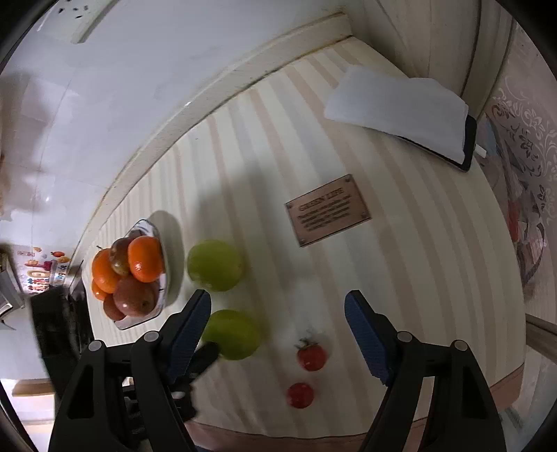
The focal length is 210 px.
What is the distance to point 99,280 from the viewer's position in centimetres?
28.2

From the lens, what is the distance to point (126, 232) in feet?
1.23

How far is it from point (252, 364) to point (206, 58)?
1.317ft

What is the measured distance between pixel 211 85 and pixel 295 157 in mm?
183

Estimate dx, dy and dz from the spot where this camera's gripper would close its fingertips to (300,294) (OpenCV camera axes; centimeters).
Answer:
(2.2, 2.0, 7.5)

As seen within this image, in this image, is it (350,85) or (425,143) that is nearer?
(425,143)

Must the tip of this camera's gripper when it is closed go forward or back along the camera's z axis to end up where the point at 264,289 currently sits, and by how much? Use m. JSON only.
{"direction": "forward", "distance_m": 0.093}

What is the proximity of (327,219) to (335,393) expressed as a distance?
0.18 meters

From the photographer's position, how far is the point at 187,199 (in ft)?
0.95

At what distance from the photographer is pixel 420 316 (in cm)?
15.2

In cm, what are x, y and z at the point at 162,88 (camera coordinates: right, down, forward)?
(-16.8, -21.7, 22.8)

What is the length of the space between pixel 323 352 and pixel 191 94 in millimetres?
382

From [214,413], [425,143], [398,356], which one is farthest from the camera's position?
[214,413]

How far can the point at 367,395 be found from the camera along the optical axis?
0.519ft

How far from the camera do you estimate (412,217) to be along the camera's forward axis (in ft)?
0.55

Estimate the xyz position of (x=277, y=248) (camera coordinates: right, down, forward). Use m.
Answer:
(0.001, 0.012, 0.220)

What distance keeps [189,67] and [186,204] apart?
0.676 ft

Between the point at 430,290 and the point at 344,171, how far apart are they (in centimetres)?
13.9

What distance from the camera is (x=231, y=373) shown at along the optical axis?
22.8 centimetres

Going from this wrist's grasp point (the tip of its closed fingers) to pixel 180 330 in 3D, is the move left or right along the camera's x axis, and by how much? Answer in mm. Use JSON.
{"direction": "left", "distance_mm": 40}

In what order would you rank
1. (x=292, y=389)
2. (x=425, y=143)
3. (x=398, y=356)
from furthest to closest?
(x=292, y=389), (x=425, y=143), (x=398, y=356)

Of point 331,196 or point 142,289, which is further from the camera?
point 142,289

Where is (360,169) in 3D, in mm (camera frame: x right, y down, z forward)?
(82, -65, 191)

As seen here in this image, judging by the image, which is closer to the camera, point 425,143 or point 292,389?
point 425,143

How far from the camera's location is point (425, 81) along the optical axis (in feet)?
0.48

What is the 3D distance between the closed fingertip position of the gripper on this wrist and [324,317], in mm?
86

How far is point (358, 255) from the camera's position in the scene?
185mm
